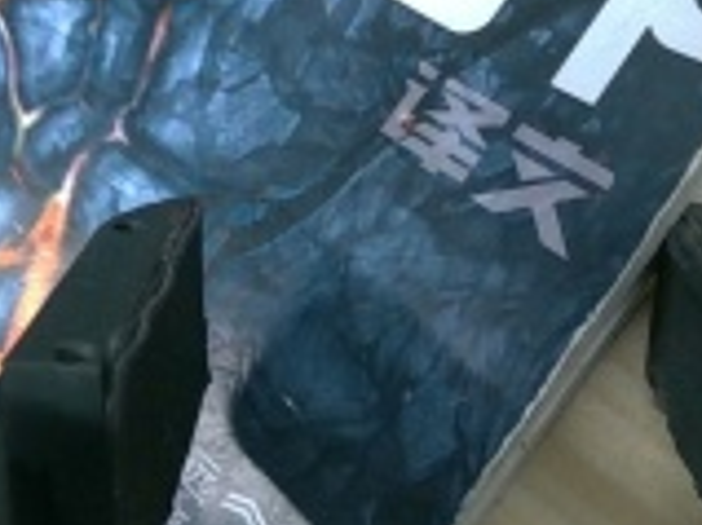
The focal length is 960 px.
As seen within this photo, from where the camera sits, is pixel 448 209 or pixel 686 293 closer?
pixel 686 293

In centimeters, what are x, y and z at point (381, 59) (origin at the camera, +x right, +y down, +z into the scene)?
(0.4, -2.6, 12.0)

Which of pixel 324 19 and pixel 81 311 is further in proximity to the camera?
pixel 324 19

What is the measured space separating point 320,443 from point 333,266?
0.021 m

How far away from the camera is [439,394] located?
0.361 feet

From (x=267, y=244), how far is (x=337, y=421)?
0.92 inches

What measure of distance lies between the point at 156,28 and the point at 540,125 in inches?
2.13

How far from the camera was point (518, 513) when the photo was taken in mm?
112

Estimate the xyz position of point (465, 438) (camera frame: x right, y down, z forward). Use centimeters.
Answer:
(1.3, 2.0, 10.9)

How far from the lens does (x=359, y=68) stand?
121 millimetres

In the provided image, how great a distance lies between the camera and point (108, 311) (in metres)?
0.075

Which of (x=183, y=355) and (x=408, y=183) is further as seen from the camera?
(x=408, y=183)

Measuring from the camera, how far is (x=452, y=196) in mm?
114

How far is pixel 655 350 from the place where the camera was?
10.3 centimetres

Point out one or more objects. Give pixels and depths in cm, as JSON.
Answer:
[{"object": "magazine", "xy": [143, 11], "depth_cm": 13.1}]

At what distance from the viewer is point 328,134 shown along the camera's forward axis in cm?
12.0

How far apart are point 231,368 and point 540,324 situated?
3.6 centimetres

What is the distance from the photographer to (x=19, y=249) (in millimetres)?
129
